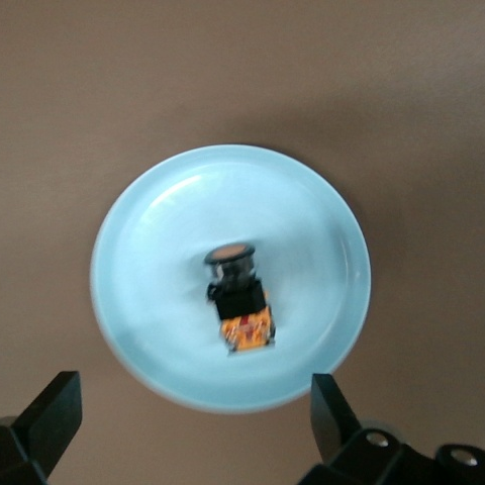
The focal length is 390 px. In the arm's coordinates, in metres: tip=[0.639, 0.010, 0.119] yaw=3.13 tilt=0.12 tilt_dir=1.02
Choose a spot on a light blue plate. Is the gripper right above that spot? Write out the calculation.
Light blue plate: pixel (159, 228)
Where the gripper would land: (212, 317)
Error right in the image ≈ -0.037 m
Error up in the image ≈ 0.055 m
Image right, in the arm's axes = (cos(yaw), sin(yaw)) = (cos(3.13), sin(3.13)) = (-1.000, 0.012)
Image up, in the arm's axes = (-sin(yaw), cos(yaw)) = (-0.012, -1.000)
Move = error right · image right + error up · image up = -0.037 · (-1.000, 0.012) + 0.055 · (-0.012, -1.000) = (0.036, -0.055) m
New position = tip + move = (0.639, 0.010) + (0.036, -0.055) = (0.675, -0.045) m
Length of the move = √(0.036² + (-0.055)²) = 0.066 m
Lined up (within 0.02 m)? 0.066 ≥ 0.02, so no
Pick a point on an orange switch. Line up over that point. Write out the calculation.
Orange switch: pixel (240, 297)
Where the gripper would land: (212, 317)
Error right in the image ≈ 0.019 m
Error up in the image ≈ 0.013 m
Image right, in the arm's axes = (cos(yaw), sin(yaw)) = (cos(3.13), sin(3.13)) = (-1.000, 0.012)
Image up, in the arm's axes = (-sin(yaw), cos(yaw)) = (-0.012, -1.000)
Move = error right · image right + error up · image up = 0.019 · (-1.000, 0.012) + 0.013 · (-0.012, -1.000) = (-0.019, -0.013) m
New position = tip + move = (0.639, 0.010) + (-0.019, -0.013) = (0.620, -0.003) m
Length of the move = √((-0.019)² + (-0.013)²) = 0.023 m
Lined up before the move (within 0.02 m)? 0.023 ≥ 0.02, so no
